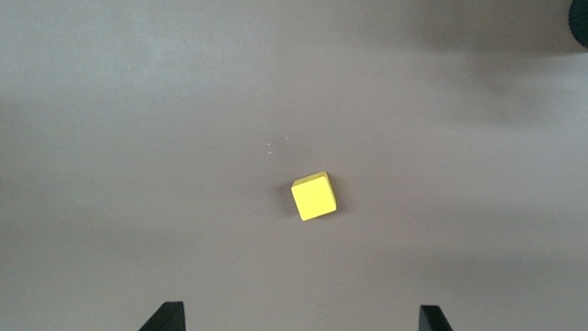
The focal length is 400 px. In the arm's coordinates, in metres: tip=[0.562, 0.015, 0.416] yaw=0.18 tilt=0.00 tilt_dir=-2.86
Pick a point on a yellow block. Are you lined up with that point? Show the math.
Yellow block: at (312, 191)
Where the gripper would land: (322, 182)
Offset right in the image ~ -0.013 m
Offset up in the image ~ -0.012 m
Image right, in the arm's axes = (cos(yaw), sin(yaw)) = (cos(0.18), sin(0.18)) = (0.984, 0.179)
Image up, in the arm's axes = (-sin(yaw), cos(yaw)) = (-0.179, 0.984)
Move = offset right * image right + offset up * image up = -0.013 * (0.984, 0.179) + (-0.012) * (-0.179, 0.984) = (-0.011, -0.014) m
Target = tip + move = (0.562, 0.015) + (-0.011, -0.014) = (0.551, 0.001) m
Distance to move = sqrt((-0.011)**2 + (-0.014)**2) = 0.018 m
Lined up (within 0.02 m)? 0.018 < 0.02, so yes
